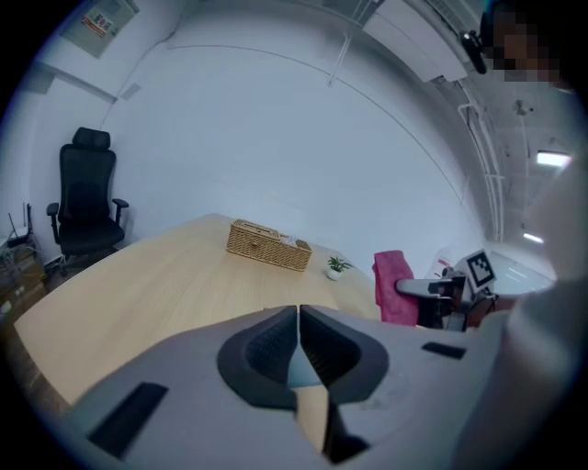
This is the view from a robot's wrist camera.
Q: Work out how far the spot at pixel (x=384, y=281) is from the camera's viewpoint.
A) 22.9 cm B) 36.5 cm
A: A
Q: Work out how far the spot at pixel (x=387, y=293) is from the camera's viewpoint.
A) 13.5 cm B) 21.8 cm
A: B
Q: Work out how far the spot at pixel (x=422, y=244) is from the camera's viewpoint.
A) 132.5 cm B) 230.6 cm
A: A
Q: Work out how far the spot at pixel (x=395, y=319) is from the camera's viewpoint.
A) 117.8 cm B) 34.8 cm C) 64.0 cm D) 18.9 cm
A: D
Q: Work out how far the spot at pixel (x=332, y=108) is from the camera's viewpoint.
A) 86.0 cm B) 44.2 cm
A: A
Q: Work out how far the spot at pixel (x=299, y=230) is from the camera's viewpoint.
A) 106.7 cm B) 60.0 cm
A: A
